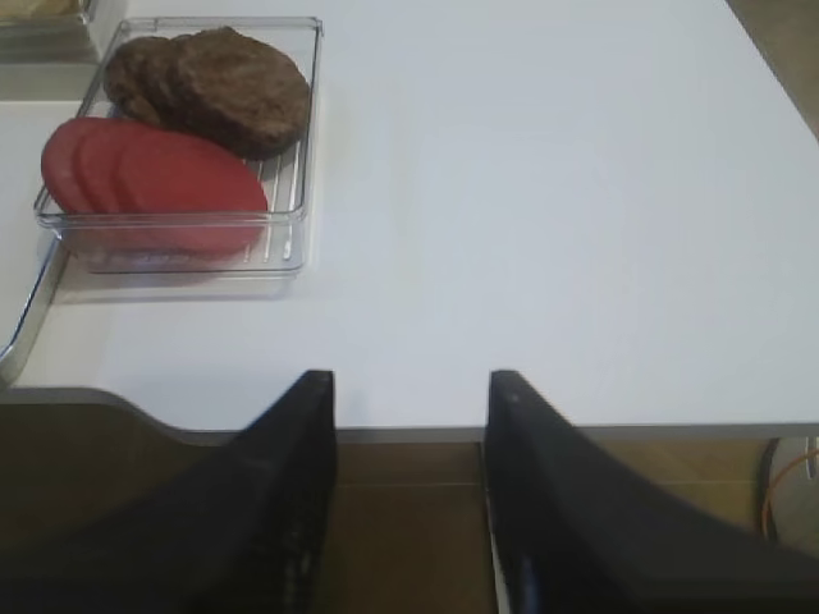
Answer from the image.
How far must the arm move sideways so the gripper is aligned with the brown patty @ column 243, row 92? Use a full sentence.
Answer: With respect to the gripper tips, the lateral displacement of the brown patty @ column 243, row 92 is 10.0 cm left.
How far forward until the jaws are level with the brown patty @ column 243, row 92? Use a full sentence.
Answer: The gripper's remaining advance to be level with the brown patty @ column 243, row 92 is 29.1 cm.
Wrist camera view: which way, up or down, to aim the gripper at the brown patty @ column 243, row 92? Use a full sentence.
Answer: In the gripper's camera frame, the direction toward the brown patty @ column 243, row 92 is up.
